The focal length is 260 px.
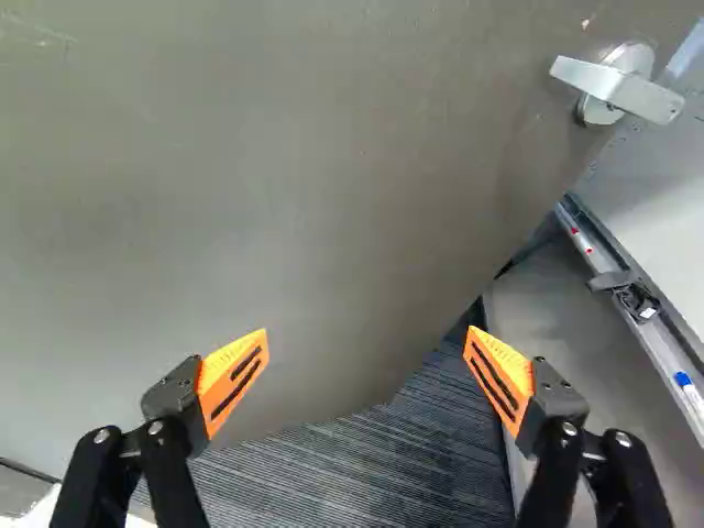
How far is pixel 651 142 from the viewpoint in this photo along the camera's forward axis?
0.671m

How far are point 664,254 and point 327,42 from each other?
2.644 ft

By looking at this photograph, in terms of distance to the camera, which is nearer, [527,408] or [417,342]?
[527,408]

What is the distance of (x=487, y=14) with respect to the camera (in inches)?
8.22

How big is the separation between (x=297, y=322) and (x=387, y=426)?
29.51 inches

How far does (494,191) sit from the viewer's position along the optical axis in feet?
1.176

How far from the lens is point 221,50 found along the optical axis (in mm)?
181

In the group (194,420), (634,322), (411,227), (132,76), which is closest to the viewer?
(194,420)

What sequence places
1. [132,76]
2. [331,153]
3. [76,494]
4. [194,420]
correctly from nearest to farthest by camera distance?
[76,494] → [194,420] → [132,76] → [331,153]

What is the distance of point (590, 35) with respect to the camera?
0.238 metres

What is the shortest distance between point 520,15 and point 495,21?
2.4 centimetres

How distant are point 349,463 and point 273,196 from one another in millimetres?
966

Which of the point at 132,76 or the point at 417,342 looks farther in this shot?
the point at 417,342

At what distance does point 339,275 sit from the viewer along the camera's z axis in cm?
39.4

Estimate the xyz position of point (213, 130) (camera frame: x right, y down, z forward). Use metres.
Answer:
(-0.122, -0.119, 0.215)

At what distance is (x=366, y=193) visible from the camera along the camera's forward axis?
302 millimetres

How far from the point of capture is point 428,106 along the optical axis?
0.821 feet

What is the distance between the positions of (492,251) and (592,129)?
20.9 cm

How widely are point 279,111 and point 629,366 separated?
0.918 m

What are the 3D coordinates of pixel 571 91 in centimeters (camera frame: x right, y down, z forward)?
(22.5, -19.7, 27.6)

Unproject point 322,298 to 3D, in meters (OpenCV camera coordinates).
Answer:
(-0.063, 0.039, 0.424)

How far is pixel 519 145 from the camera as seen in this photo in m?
0.312

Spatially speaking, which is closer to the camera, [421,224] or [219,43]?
[219,43]
